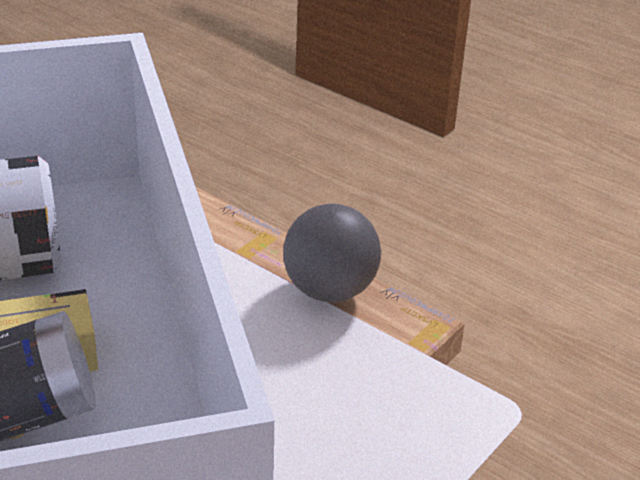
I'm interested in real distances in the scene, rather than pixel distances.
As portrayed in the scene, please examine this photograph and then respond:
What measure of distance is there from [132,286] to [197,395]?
116mm

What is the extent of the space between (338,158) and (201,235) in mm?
1674

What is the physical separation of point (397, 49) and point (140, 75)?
1604mm

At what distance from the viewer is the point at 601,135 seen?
7.910ft

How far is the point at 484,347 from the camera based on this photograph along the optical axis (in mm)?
1861

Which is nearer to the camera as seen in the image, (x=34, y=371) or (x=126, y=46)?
(x=34, y=371)

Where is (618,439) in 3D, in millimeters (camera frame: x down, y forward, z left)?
(299, 1708, -447)

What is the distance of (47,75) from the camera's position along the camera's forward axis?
0.82 metres

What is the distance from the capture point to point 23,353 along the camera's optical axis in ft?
2.01

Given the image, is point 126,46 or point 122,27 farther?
point 122,27

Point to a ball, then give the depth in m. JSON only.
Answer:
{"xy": [332, 252], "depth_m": 0.738}

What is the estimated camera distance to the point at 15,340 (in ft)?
2.03

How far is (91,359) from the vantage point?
0.71 m

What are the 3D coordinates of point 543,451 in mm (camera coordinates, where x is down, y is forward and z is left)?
(312, 1683, -330)

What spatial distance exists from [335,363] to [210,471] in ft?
0.69

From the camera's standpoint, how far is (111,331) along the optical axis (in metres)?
0.74

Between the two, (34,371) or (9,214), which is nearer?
(34,371)

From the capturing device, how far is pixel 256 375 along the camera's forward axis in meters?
0.55
